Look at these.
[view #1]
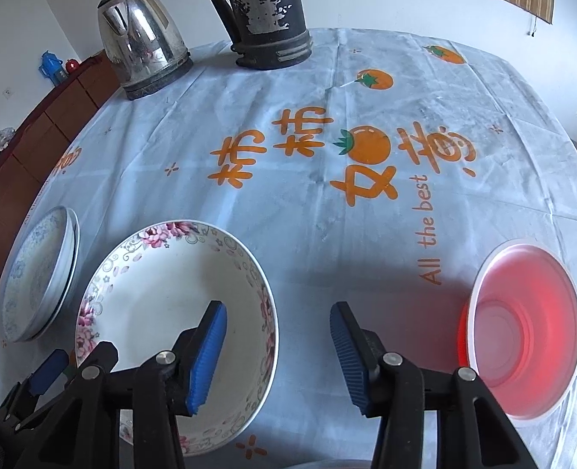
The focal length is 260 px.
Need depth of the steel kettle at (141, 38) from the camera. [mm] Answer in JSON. {"value_mm": 325}
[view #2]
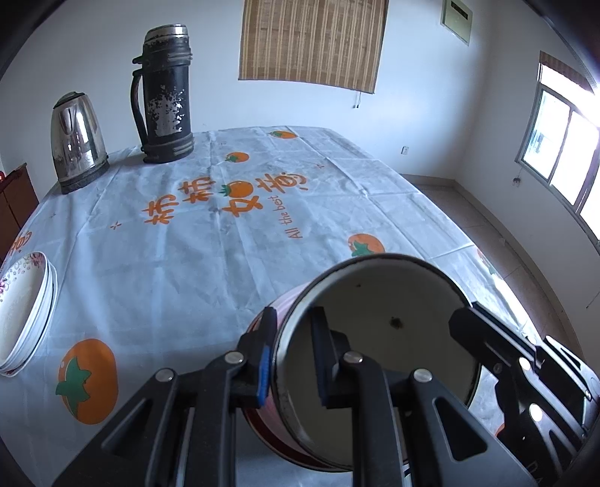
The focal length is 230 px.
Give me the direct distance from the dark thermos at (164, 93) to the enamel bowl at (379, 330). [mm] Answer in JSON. {"value_mm": 535}
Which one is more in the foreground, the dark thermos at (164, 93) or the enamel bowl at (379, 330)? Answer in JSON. {"value": "enamel bowl"}
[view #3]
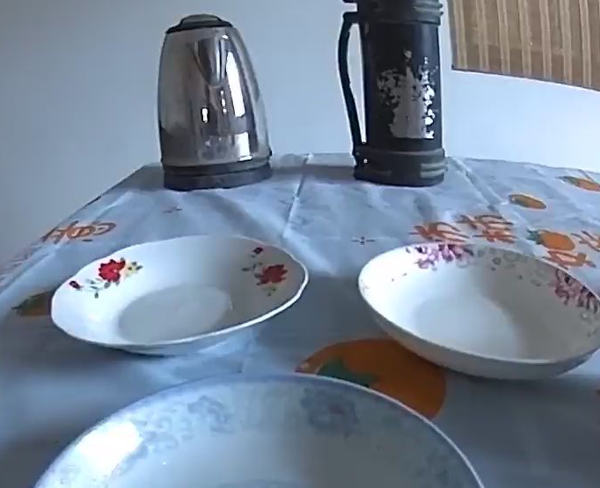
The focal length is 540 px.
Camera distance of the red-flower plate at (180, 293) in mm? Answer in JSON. {"value_mm": 408}
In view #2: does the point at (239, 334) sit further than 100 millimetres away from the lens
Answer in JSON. {"value": true}
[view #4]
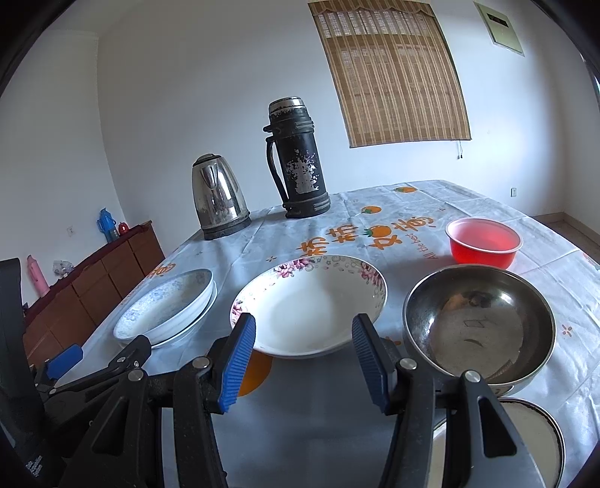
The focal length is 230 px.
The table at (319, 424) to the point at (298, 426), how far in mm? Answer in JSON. {"value_mm": 16}
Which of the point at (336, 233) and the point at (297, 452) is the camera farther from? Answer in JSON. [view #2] {"value": "point at (336, 233)"}
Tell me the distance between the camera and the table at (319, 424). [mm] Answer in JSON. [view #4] {"value_mm": 141}
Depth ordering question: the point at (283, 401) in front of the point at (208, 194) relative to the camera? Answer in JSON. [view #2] {"value": true}
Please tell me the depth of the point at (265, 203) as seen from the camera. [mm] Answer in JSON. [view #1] {"value_mm": 225}
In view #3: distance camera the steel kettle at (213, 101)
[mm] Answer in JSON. {"value_mm": 719}
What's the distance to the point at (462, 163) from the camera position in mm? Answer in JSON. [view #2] {"value_mm": 2463}
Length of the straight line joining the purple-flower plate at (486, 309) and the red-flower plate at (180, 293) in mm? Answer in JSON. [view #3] {"value_mm": 232}
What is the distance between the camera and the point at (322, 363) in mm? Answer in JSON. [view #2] {"value_mm": 77}
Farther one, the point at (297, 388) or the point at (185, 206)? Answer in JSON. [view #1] {"value": "point at (185, 206)"}
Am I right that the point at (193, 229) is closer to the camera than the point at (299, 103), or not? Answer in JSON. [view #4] {"value": false}
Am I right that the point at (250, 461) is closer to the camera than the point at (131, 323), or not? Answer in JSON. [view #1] {"value": true}
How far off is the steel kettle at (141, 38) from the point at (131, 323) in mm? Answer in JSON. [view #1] {"value_mm": 479}
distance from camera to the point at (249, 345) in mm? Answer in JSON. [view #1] {"value_mm": 160}
